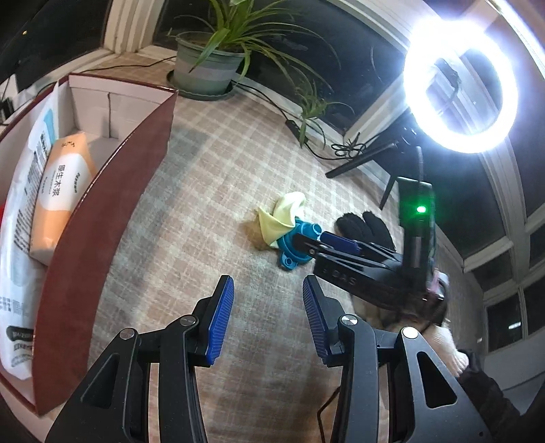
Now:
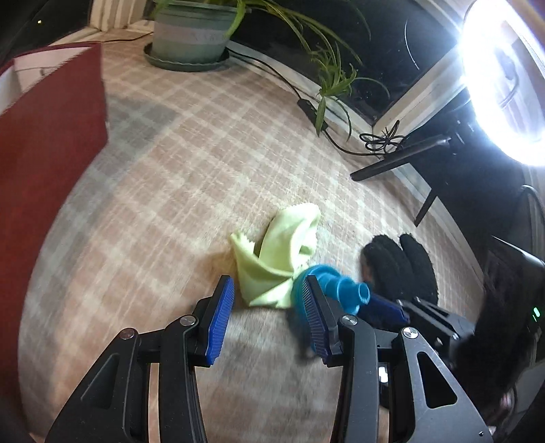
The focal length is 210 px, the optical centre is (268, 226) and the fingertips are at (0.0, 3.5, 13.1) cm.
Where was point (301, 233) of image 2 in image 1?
[294, 208]
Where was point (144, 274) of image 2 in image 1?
[208, 231]
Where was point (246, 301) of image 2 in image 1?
[268, 244]
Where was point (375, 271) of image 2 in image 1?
[344, 234]
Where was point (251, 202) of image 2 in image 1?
[263, 193]
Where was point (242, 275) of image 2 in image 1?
[264, 229]
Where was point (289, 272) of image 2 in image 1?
[292, 225]
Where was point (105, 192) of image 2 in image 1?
[173, 186]
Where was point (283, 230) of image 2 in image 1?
[285, 206]
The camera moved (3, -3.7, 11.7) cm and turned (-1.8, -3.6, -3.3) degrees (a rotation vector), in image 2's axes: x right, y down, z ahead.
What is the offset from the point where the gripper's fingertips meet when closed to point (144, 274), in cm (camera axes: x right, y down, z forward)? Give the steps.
Same point in image 1: (208, 231)
Lens distortion: too large to triangulate
Estimated depth ≈ 12.0 cm
Right of the camera ≈ -8.3 cm
Down from the camera ≈ 3.2 cm
From the fingertips = (right, down, depth) - fingertips = (-8.3, 3.2, 12.0) - (0.0, 3.5, 13.1) = (-8.3, -0.3, -1.1) cm
Would closing now pinch that exact spot? no
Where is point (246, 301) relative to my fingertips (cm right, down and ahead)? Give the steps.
Same point in image 1: (268, 244)
Lens distortion: too large to triangulate
Estimated depth ≈ 13.5 cm
Right of the camera ≈ -1.5 cm
Down from the camera ≈ 5.0 cm
From the fingertips = (right, down, depth) - fingertips = (-1.5, 5.0, 13.5) - (0.0, 3.5, 13.1) = (-1.5, 1.5, 0.4) cm
Would closing now pinch that exact spot? maybe
